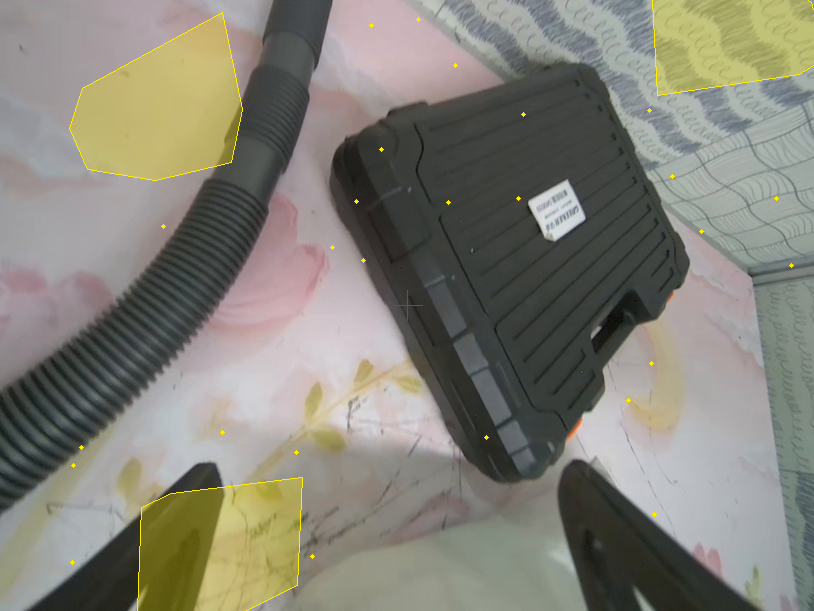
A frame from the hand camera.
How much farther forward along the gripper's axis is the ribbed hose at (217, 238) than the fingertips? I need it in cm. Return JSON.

{"estimate_cm": 14.9}

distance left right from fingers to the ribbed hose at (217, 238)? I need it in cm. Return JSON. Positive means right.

{"right_cm": -10.6}

